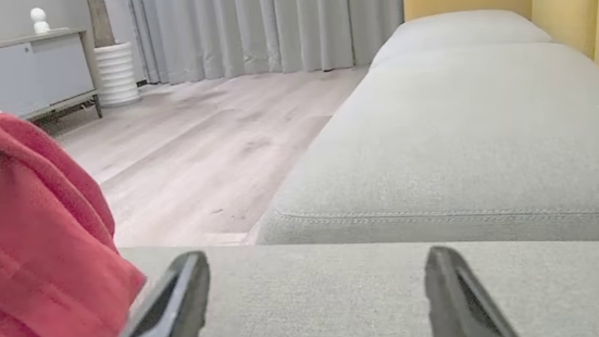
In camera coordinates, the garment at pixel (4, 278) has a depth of 19.9 cm.
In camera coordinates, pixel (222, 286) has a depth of 38.4 cm.
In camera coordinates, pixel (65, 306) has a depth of 21.0 cm.
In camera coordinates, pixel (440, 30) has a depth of 192.9 cm.
